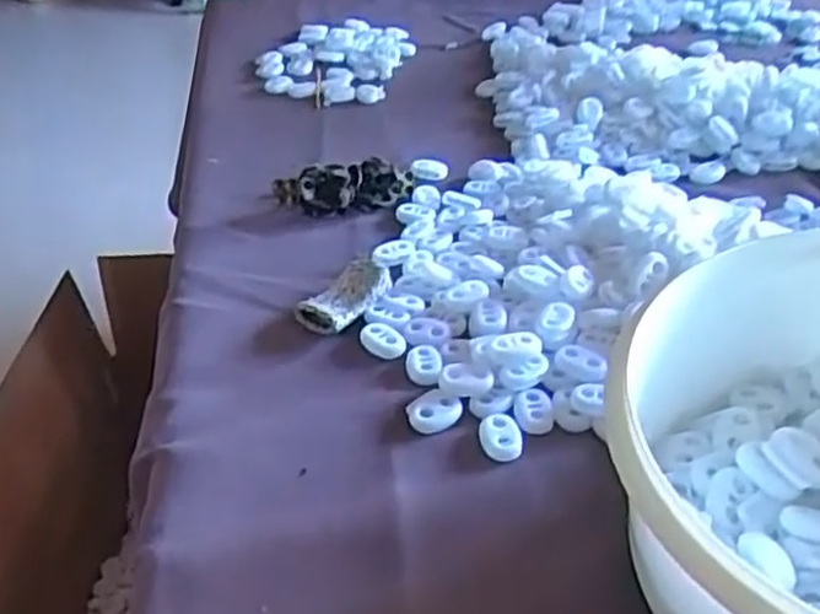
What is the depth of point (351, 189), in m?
0.46
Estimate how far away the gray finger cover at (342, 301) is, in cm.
39.2
